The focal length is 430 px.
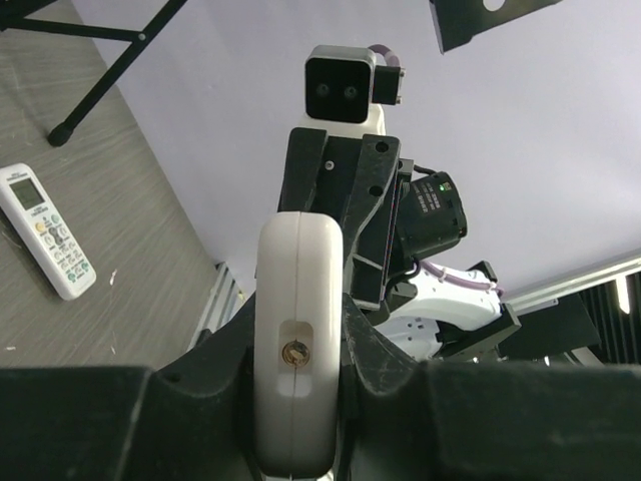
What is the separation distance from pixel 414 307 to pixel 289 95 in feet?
1.444

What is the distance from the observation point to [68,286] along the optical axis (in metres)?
0.394

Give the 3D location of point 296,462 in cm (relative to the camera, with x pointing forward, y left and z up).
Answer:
(7.9, 0.4, -4.1)

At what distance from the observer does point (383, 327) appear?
1.820 ft

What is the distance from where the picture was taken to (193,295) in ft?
2.249

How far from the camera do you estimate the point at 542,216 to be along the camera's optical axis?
2.750 feet

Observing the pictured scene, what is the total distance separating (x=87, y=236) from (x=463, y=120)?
622 mm

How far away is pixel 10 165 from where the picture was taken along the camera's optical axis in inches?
15.92

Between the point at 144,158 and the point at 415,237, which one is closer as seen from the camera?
the point at 415,237

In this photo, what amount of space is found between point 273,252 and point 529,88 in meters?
0.802

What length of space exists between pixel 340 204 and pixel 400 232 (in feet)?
0.315

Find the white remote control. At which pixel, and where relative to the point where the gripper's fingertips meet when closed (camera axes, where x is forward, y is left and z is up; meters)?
(297, 300), offset (-0.067, -0.004, 0.008)

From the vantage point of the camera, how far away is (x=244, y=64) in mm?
703

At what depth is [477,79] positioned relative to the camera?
0.738m

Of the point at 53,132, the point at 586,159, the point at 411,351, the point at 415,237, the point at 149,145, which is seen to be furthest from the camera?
the point at 586,159

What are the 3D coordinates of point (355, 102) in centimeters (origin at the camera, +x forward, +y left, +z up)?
(27.8, -2.2, 8.8)

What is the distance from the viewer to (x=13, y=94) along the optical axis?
0.443 metres

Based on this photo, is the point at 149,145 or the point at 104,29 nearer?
the point at 104,29
